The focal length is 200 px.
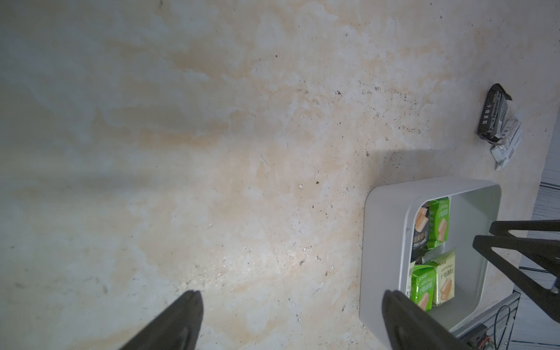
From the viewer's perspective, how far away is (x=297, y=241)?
20.2 cm

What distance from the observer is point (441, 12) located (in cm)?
23.8

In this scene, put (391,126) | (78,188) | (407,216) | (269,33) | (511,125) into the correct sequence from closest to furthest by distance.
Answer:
(78,188)
(269,33)
(407,216)
(391,126)
(511,125)

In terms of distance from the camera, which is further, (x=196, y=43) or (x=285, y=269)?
(x=285, y=269)

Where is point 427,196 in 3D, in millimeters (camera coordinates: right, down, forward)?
(143, 16, 195)

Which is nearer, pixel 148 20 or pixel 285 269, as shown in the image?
pixel 148 20

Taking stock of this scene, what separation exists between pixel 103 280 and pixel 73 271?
0.018m

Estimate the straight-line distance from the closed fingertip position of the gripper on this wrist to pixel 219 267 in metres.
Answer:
0.097

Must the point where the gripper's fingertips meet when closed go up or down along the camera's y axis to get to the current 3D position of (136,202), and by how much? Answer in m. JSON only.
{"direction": "up", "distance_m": 0.035}

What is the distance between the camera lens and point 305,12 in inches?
6.60

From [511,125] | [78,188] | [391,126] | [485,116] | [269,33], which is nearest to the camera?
[78,188]

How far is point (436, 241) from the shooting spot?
0.268 metres

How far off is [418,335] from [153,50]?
0.195 m

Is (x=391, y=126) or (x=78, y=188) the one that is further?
(x=391, y=126)

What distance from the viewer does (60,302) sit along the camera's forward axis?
0.130 metres

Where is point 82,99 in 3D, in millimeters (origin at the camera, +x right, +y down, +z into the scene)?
(-122, -45, 119)

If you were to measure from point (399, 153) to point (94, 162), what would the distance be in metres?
0.294

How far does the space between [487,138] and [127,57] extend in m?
0.469

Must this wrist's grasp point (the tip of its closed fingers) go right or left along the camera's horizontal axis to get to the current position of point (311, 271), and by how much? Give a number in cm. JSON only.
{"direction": "right", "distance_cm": 3.1}

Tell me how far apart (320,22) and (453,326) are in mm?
387

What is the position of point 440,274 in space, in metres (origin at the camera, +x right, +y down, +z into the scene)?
(0.219, 0.124, 0.272)

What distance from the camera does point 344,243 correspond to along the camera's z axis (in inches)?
9.09

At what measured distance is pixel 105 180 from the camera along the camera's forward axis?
0.424 ft

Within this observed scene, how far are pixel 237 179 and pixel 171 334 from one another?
0.109 m

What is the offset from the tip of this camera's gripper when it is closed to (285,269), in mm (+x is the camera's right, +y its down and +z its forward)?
(2, 36, 106)

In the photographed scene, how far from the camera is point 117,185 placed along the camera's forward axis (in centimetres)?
13.3

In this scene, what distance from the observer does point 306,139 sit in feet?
0.615
